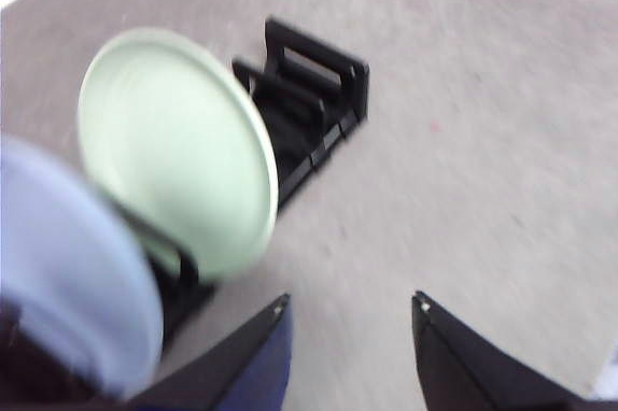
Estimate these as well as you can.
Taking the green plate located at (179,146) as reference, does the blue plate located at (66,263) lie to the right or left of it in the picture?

left

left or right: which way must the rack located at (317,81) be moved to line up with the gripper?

right

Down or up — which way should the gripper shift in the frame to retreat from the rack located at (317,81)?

down

